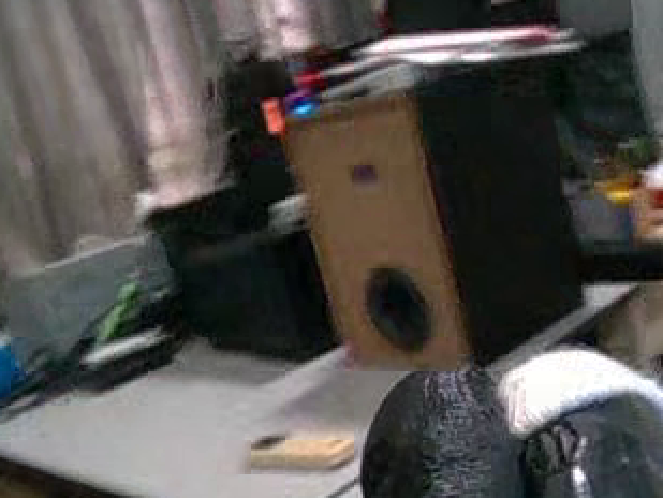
1. From the camera, how far is the spot at <393, 168>, in cm? Number only.
99.5
2. Distance of the spot at <578, 316> relative to the spot at <588, 486>, in cm? Number only.
108.1
3. How far off is the spot at <387, 269> from whoever took this picture, in cm? Number only.
105.1
